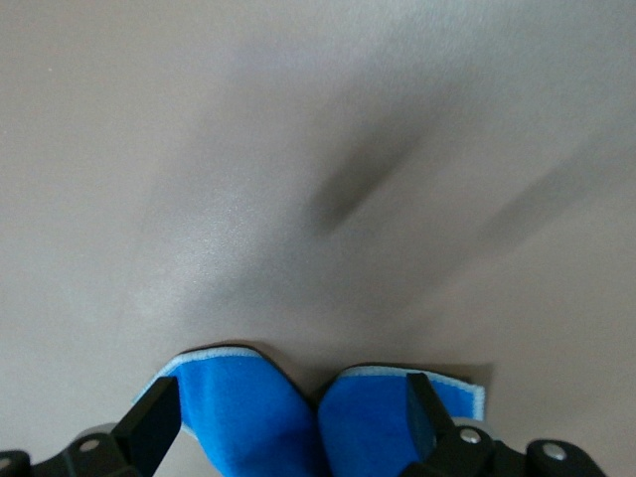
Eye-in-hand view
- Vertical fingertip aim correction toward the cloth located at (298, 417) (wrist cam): down
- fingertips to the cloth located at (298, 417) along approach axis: 0.071 m
